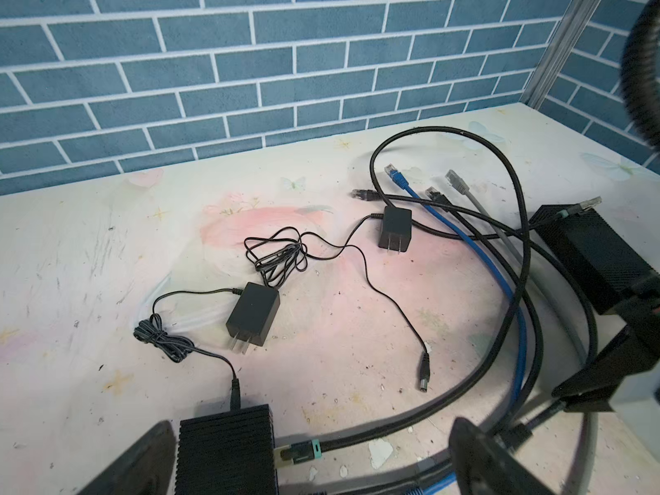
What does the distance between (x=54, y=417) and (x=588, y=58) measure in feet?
3.263

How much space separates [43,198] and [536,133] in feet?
2.813

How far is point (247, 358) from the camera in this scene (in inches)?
9.88

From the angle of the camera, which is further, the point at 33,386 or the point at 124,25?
the point at 124,25

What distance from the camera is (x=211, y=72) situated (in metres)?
0.431

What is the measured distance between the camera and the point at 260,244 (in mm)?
345

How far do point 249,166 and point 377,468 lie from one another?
1.366 feet

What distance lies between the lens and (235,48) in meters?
0.426

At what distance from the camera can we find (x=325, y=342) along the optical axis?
0.268 metres

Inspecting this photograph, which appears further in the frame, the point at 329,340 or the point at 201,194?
the point at 201,194

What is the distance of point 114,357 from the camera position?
242 mm

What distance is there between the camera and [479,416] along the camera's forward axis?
0.236 meters

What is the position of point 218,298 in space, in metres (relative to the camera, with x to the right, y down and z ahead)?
(-0.123, 0.053, 0.292)

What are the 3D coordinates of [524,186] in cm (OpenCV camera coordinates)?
(30.4, -8.7, 46.9)

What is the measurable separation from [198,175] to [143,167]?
0.124m

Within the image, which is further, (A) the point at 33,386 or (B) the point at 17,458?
(A) the point at 33,386

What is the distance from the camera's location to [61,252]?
0.319 m

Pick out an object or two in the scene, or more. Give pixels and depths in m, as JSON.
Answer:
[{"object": "switch", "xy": [224, 450], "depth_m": 0.180}, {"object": "teal-collared connector", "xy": [300, 450], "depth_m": 0.192}, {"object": "loose barrel connector", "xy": [423, 372], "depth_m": 0.251}]
